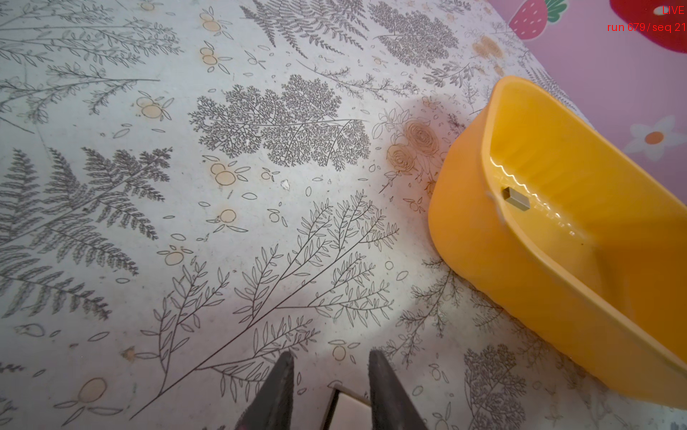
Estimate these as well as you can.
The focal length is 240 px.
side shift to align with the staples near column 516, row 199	173 mm right
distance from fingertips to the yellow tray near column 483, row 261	109 mm
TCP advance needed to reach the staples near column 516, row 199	146 mm
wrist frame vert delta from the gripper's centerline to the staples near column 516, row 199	8 mm up
